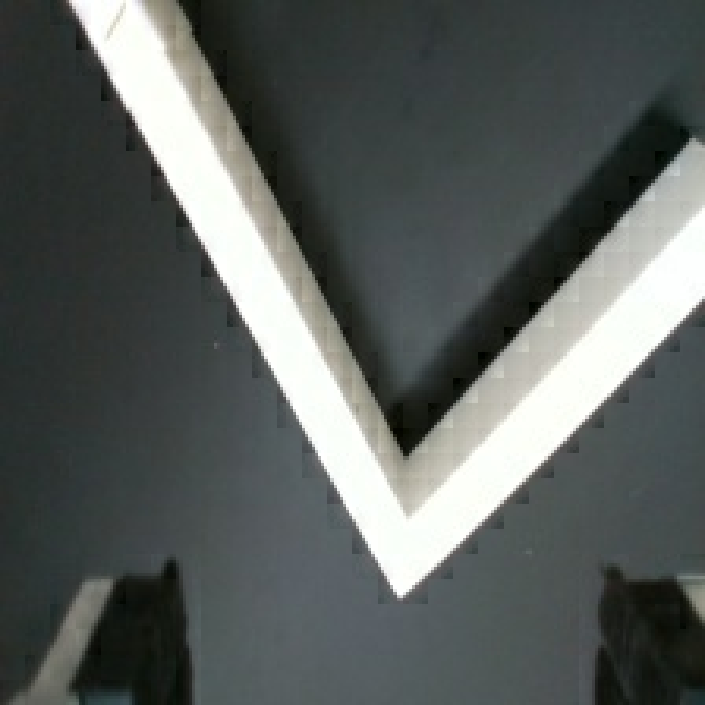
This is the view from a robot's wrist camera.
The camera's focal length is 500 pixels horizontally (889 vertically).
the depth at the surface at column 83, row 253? 0.237 meters
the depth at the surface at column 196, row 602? 0.285 meters
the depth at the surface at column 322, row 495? 0.265 meters
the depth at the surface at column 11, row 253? 0.238 meters
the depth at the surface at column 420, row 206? 0.224 meters
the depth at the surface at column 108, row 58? 0.185 meters
